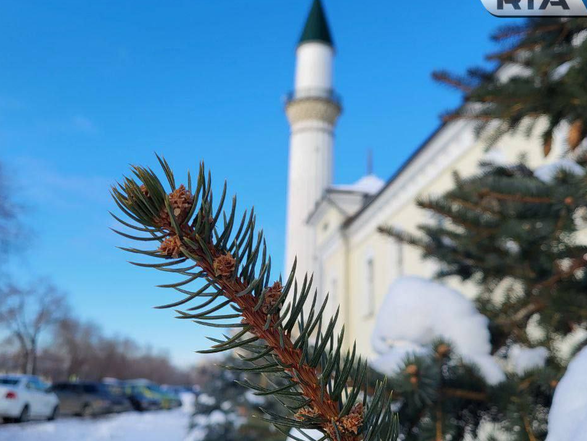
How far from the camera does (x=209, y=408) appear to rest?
8.56 m

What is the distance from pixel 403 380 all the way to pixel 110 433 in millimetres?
15616

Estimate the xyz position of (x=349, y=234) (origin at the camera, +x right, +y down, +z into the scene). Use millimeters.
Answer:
(2434, 605, 24362)

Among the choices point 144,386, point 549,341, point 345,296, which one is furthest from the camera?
point 144,386

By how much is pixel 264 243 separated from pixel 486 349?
5.03 ft

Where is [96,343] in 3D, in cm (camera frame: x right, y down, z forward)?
(-2410, 1502, 6985)

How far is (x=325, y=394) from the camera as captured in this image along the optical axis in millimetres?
622

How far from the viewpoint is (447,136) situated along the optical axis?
14.4 meters

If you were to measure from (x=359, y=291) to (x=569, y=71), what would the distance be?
2098 centimetres

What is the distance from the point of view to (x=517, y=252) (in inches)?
97.1

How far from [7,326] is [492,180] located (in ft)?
176

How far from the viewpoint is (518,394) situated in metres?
1.70

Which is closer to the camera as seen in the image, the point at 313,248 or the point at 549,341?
the point at 549,341

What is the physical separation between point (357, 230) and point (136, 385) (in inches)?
853

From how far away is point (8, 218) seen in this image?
1929 centimetres

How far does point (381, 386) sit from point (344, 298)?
23.5 meters

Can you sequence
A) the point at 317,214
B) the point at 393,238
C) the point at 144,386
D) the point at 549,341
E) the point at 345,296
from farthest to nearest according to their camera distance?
the point at 144,386 > the point at 317,214 > the point at 345,296 > the point at 393,238 > the point at 549,341

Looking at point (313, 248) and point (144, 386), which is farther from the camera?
point (144, 386)

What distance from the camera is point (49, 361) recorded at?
73589mm

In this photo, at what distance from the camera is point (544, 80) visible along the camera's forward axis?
235 centimetres

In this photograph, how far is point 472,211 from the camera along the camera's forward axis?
95.0 inches

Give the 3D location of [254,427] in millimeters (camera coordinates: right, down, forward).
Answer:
(-184, 982, 2674)

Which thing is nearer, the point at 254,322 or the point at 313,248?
the point at 254,322
